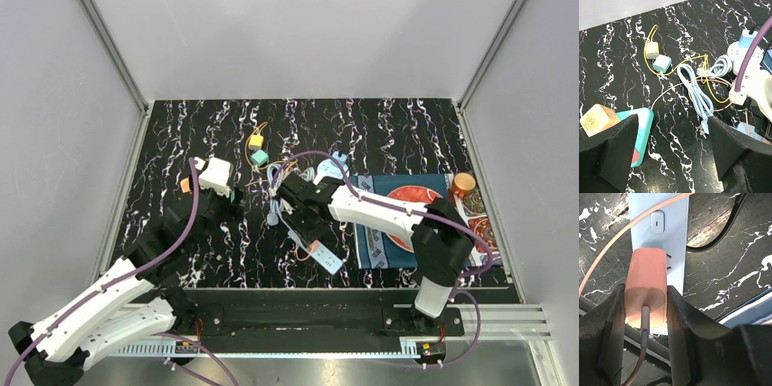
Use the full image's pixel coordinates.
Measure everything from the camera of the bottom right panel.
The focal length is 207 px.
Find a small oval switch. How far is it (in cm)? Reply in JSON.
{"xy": [658, 222], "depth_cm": 15.0}
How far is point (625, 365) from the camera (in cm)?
7.2
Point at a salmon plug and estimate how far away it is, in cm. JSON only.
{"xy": [647, 273], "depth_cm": 13.4}
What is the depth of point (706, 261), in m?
0.208
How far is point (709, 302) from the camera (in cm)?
24.0
